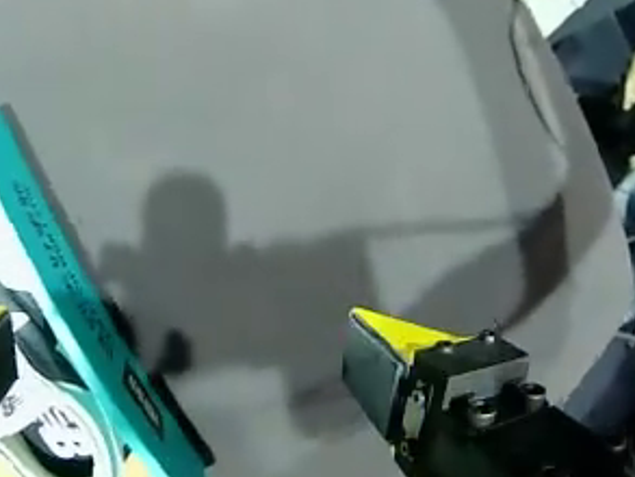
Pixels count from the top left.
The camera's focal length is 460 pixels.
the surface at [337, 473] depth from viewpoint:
43.5 centimeters
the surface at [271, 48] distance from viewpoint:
39.8 centimeters
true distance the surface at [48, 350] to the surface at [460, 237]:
39.6 centimeters
